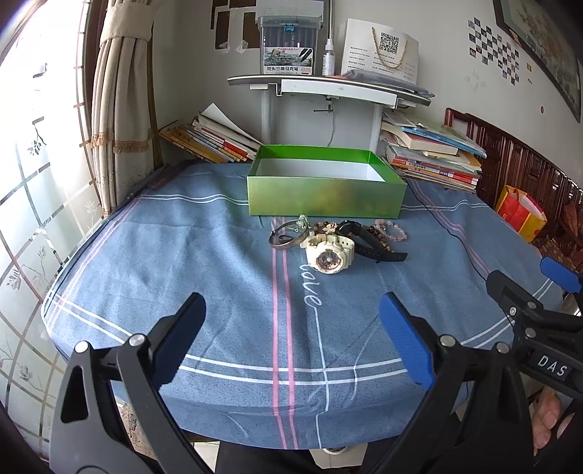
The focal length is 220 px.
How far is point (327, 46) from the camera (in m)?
0.431
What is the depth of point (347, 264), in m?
0.269
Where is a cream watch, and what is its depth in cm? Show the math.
Pixel: (331, 254)
Edge pixels: (306, 252), (353, 256)
Size in pixels = sqrt((353 - 306)**2 + (256 - 252)**2) = 47 px
Real size ~ 6.0 cm
Distance from the camera = focal length * real size / size in pixels = 220 * 6.0 / 47 = 28.1 cm
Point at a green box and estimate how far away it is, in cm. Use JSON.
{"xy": [290, 180], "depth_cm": 34.3}
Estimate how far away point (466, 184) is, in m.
0.512
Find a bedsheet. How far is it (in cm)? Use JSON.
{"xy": [292, 361], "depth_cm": 18.3}
